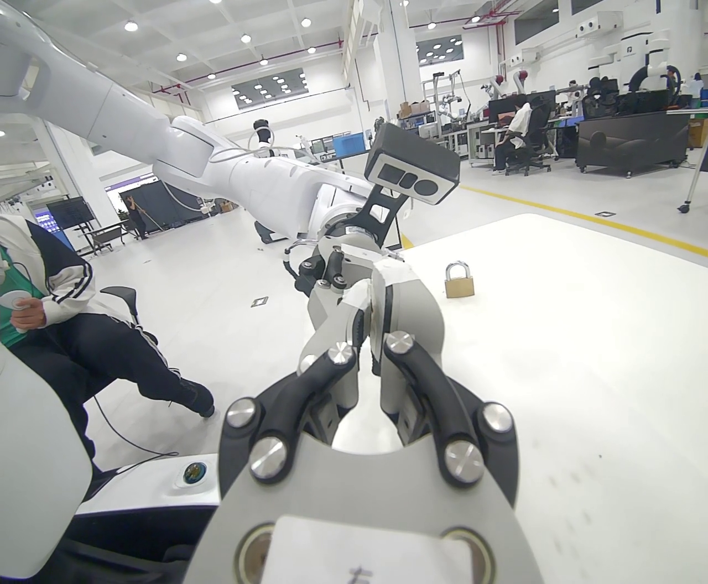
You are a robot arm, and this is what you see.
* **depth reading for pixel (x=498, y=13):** 5.31 metres
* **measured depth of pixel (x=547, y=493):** 0.18 metres
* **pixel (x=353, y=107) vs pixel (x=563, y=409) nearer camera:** pixel (x=563, y=409)
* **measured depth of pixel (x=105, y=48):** 3.67 metres
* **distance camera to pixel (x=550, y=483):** 0.19 metres
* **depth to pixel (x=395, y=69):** 4.92 metres
